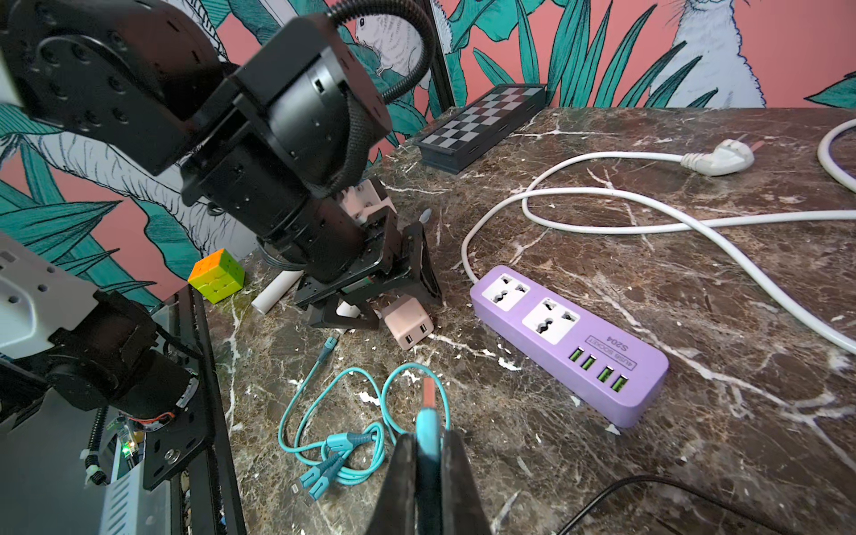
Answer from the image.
Range to the purple power strip? The scene depth at the purple power strip is 8.5 in.
How wide do my fingers need to spread to hold the purple power strip? Side to side, the width of the purple power strip is about 2.2 in.
